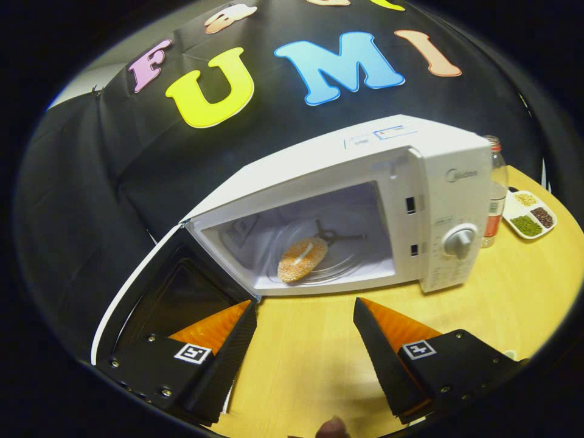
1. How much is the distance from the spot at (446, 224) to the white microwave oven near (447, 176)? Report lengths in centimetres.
Around 6.1 centimetres.
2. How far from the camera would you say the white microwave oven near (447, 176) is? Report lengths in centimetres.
12.5 centimetres, roughly.
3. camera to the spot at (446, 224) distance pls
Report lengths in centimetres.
Roughly 15.3 centimetres from the viewpoint.
